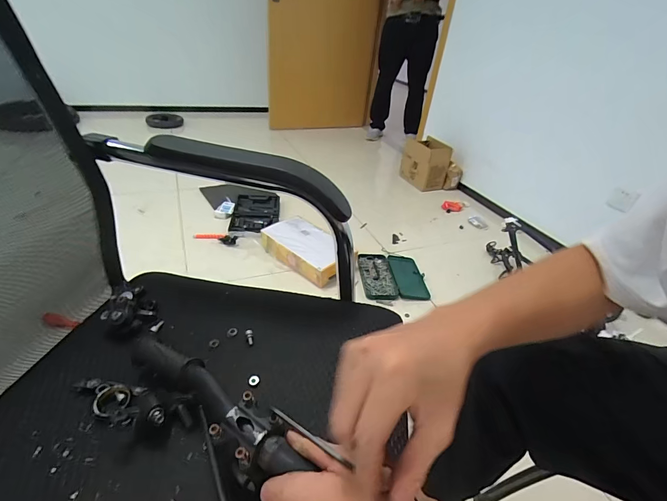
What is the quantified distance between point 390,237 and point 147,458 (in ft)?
4.38

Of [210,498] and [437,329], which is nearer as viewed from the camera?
[437,329]

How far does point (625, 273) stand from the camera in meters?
0.29

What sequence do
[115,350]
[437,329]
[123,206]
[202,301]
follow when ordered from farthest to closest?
1. [123,206]
2. [202,301]
3. [115,350]
4. [437,329]

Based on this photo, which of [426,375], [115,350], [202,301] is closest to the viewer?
[426,375]

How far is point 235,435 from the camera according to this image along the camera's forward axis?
0.883 feet

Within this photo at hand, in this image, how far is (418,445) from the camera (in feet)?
0.69

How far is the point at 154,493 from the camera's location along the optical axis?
0.30 m

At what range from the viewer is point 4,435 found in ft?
1.12

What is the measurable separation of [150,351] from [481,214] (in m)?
1.74

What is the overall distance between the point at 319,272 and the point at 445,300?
1.566ft

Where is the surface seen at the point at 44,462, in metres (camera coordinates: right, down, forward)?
(-0.268, 0.196, 0.317)

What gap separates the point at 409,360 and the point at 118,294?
1.415 ft

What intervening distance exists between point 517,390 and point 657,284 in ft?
0.73

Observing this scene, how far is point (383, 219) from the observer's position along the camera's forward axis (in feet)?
5.38

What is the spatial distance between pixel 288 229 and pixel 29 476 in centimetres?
113.2

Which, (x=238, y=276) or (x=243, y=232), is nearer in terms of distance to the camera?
(x=238, y=276)

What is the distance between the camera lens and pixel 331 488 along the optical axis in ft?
0.74

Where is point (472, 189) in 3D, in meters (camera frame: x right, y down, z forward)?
(0.828, -0.362, 2.046)

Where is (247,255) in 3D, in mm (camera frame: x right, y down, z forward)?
(-340, 22, 1351)

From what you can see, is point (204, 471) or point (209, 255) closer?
point (204, 471)

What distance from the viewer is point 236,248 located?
1379 millimetres

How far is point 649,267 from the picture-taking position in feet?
0.92
